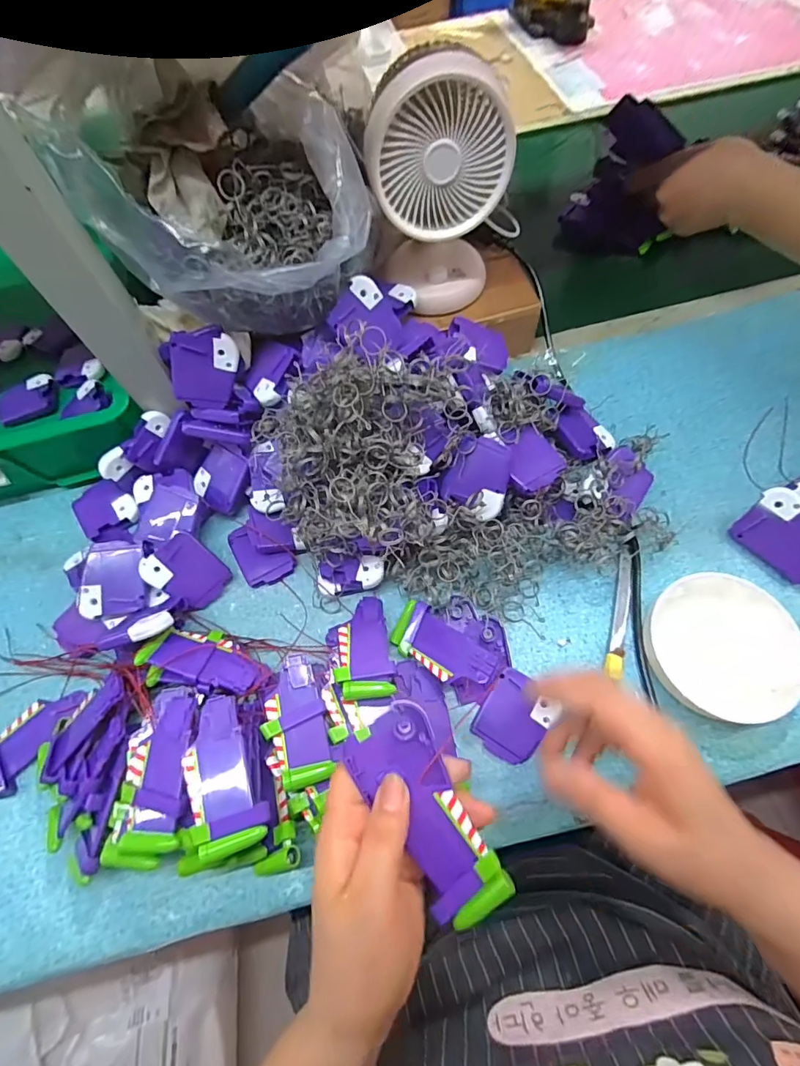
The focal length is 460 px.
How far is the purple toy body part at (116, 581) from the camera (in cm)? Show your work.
Opposite edges: (113, 542), (113, 619)
Real size ≈ 6.4 cm
Size in pixels = 619 - 542 = 77 px
Distance from the camera = focal length * real size / size in pixels = 460 * 6.4 / 77 = 38.2 cm
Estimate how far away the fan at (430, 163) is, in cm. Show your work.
Opposite edges: (442, 41), (442, 316)
Real size ≈ 22.7 cm
Size in pixels = 316 - 41 = 275 px
Distance from the camera = focal length * real size / size in pixels = 460 * 22.7 / 275 = 38.0 cm
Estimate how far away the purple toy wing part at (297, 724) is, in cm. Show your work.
Opposite edges: (286, 658), (318, 783)
Real size ≈ 9.3 cm
Size in pixels = sqrt((318 - 286)^2 + (783 - 658)^2) = 129 px
Distance from the camera = focal length * real size / size in pixels = 460 * 9.3 / 129 = 33.2 cm
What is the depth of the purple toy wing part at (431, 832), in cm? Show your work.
Opposite edges: (373, 722), (486, 918)
Real size ≈ 12.7 cm
Size in pixels = sqrt((486 - 373)^2 + (918 - 722)^2) = 226 px
Distance from the camera = focal length * real size / size in pixels = 460 * 12.7 / 226 = 25.8 cm
